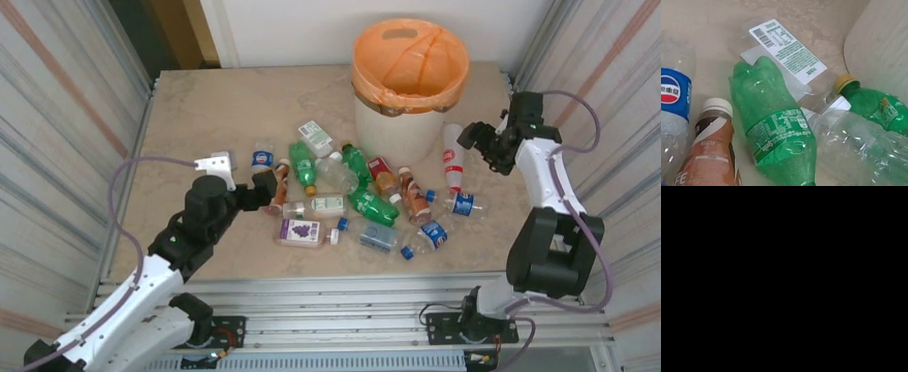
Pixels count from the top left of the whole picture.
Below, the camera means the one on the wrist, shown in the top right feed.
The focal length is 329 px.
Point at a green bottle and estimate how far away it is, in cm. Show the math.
Position in the image: (777, 131)
Edges: (749, 148), (808, 126)
Span in the image = √((808 − 749)² + (148 − 126)²) = 63 px
Real span ≈ 6.0 cm
Distance = focal length × real span / span in the image = 329 × 6.0 / 63 = 31.3 cm
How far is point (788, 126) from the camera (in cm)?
29.5
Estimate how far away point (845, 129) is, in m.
0.31
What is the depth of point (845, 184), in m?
0.35
